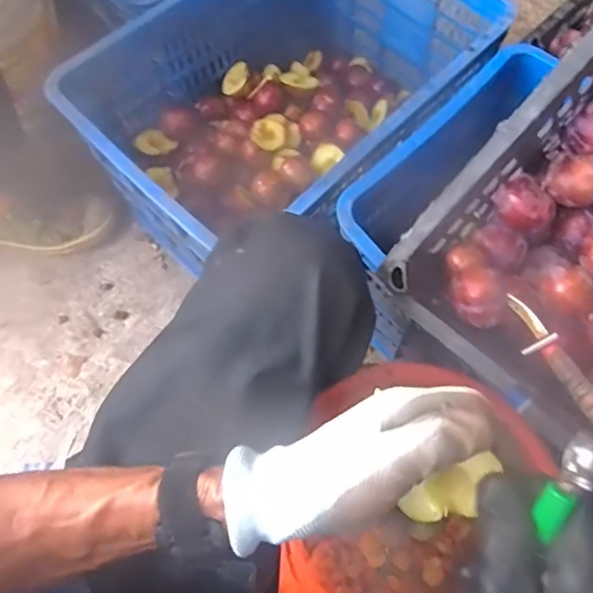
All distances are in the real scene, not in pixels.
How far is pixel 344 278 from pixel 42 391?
639mm

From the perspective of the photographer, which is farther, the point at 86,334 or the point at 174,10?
the point at 86,334

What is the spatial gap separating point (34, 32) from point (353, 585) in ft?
3.253

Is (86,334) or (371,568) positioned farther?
(86,334)

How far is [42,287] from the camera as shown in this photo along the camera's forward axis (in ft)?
3.016

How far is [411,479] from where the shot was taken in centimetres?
28.1

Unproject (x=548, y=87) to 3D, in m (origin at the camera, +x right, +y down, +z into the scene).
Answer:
(0.208, -0.172, 0.412)

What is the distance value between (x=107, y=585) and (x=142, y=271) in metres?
0.592

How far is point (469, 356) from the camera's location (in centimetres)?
48.4

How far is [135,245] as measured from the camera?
0.925 m

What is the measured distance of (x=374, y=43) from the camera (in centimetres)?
101.4

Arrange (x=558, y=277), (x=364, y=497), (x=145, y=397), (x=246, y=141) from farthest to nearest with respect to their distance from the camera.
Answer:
(x=246, y=141) → (x=558, y=277) → (x=145, y=397) → (x=364, y=497)

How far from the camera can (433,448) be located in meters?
0.277

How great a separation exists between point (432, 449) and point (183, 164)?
618 mm

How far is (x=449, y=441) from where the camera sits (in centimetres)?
27.9

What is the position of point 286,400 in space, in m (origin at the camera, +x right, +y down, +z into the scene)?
(-0.006, 0.073, 0.392)

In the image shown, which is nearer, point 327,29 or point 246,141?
point 246,141

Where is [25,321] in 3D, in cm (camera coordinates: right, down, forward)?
(-43.0, 3.5, 90.8)

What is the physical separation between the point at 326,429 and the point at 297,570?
1.467 ft

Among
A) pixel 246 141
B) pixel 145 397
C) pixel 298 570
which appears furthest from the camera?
pixel 246 141

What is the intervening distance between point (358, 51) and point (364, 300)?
30.46 inches

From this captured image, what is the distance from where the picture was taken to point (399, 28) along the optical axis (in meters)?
0.879

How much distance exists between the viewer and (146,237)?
94.0 centimetres
